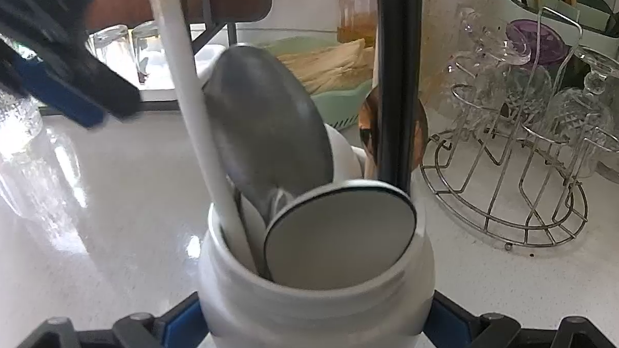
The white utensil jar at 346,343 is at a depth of 0.09 m.
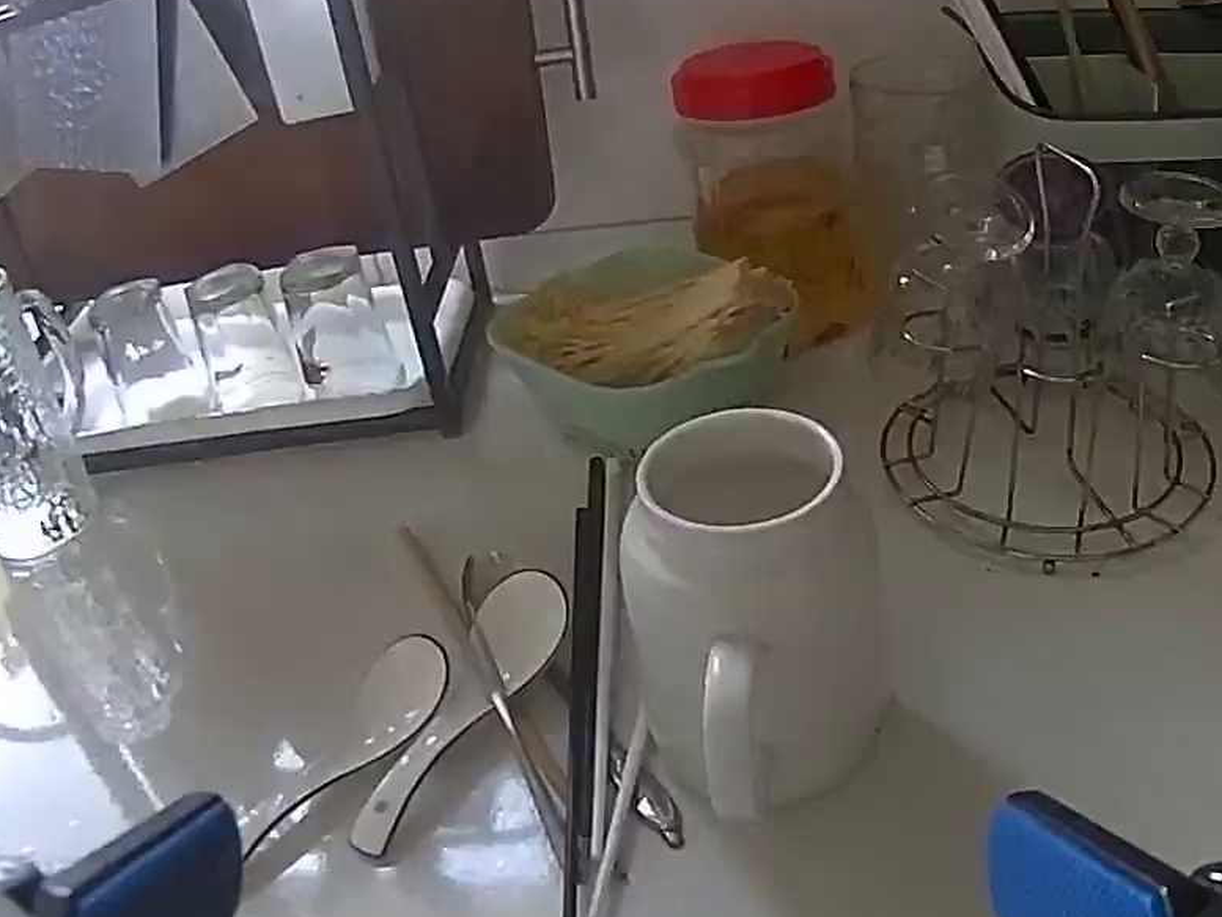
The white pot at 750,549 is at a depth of 0.35 m.
